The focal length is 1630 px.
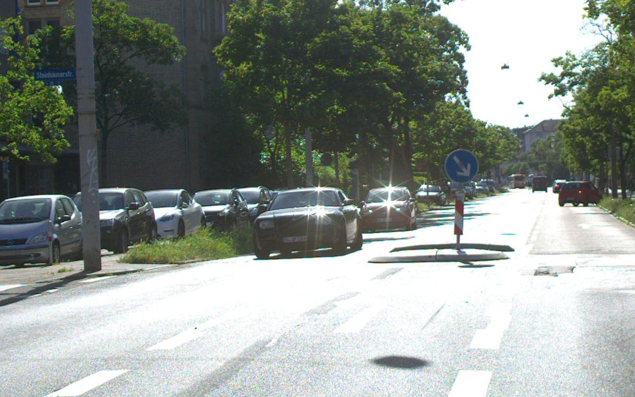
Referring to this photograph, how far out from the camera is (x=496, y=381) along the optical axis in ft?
39.5

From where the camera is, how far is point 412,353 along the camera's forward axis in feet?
44.6

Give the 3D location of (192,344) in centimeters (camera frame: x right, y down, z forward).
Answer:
(-114, 132, 1483)

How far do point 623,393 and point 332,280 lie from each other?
1247 centimetres

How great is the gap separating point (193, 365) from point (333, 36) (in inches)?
1562

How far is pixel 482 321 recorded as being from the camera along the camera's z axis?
53.2ft

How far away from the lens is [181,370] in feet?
41.9

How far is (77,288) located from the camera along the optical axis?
24.7 meters

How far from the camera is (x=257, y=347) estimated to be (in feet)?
46.7

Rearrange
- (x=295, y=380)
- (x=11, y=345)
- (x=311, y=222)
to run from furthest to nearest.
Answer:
(x=311, y=222)
(x=11, y=345)
(x=295, y=380)

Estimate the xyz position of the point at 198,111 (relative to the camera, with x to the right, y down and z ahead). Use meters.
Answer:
(-5.52, -4.01, 75.56)

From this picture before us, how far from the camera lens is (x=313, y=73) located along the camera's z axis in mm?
50425

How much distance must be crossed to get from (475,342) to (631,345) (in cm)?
138

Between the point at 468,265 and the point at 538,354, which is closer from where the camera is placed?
the point at 538,354

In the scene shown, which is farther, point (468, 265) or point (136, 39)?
point (136, 39)

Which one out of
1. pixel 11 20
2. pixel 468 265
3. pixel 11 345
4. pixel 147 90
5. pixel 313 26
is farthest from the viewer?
pixel 147 90

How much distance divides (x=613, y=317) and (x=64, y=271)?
48.6ft

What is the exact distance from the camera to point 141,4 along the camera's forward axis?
7500 centimetres

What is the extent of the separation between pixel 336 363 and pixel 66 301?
8.94 metres

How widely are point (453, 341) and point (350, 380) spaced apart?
2514 millimetres

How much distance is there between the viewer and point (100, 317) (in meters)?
18.3

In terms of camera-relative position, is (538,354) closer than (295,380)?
No

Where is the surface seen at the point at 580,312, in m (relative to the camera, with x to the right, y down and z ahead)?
(2.82, 1.21, 17.49)
